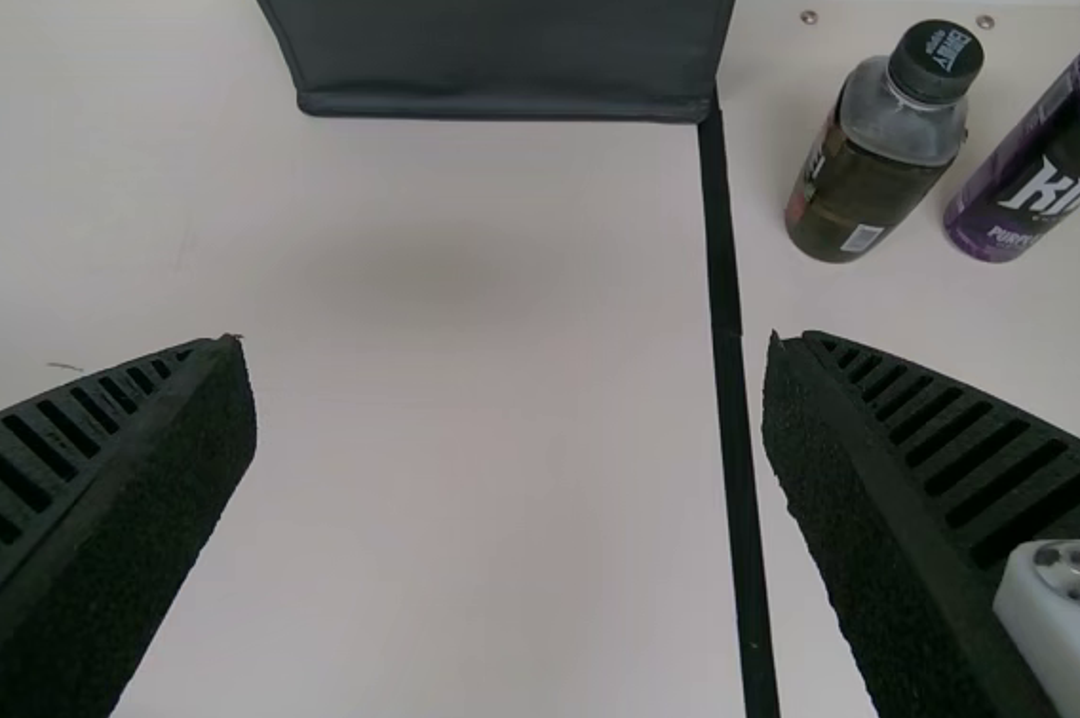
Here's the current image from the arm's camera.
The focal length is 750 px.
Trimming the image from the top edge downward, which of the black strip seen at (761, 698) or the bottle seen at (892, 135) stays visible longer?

the black strip

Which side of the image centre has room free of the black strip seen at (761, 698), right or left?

left

